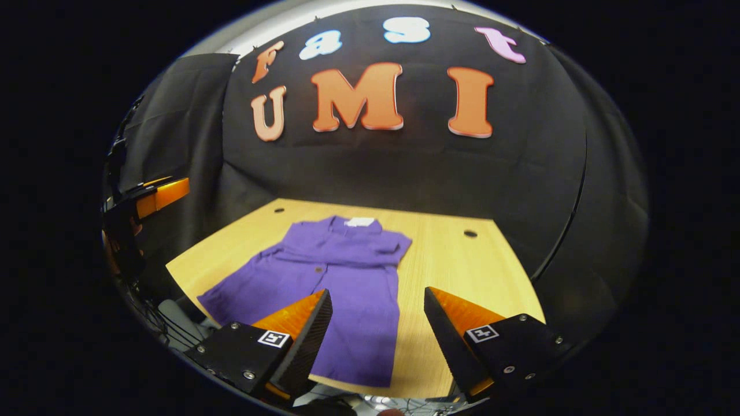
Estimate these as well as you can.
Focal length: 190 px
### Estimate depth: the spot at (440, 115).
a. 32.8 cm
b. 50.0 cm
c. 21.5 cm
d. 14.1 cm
b. 50.0 cm

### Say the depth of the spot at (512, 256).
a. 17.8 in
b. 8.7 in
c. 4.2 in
a. 17.8 in

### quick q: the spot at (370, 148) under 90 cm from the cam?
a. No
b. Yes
b. Yes

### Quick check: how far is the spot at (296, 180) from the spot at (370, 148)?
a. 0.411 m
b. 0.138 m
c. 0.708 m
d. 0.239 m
a. 0.411 m

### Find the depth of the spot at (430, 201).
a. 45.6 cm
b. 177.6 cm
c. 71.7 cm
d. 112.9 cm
c. 71.7 cm

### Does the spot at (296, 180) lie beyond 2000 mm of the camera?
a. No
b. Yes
a. No

